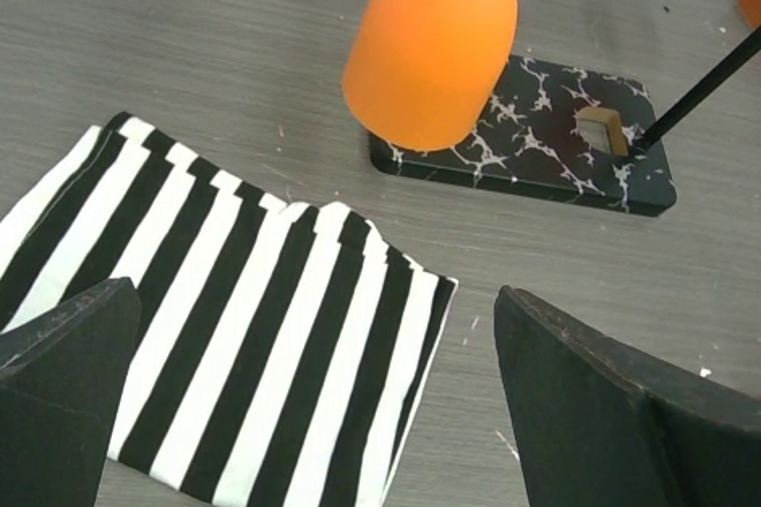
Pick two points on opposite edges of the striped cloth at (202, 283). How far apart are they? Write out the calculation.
Real size ≈ 20.1 cm
Endpoints: (127, 463), (245, 183)
Size in pixels = √((245 − 127)² + (463 − 183)²) = 304 px
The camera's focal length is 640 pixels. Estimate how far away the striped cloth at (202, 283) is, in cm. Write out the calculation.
Depth = focal length × real size / size in pixels = 640 × 20.1 / 304 = 42.3 cm
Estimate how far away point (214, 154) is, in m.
0.468
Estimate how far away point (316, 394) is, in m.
0.390
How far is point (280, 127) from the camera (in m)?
0.494
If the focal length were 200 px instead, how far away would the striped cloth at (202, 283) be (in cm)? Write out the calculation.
Depth = focal length × real size / size in pixels = 200 × 20.1 / 304 = 13.2 cm
